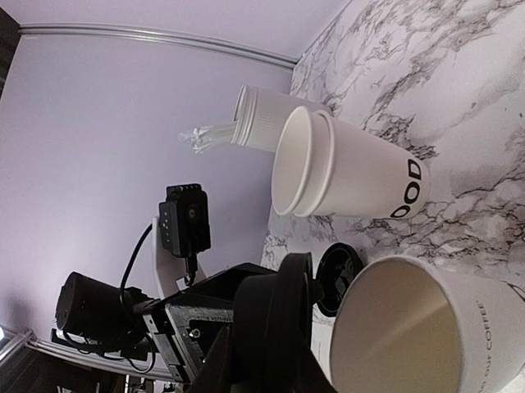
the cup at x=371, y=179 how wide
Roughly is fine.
3 inches
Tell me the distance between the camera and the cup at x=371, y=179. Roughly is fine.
8 inches
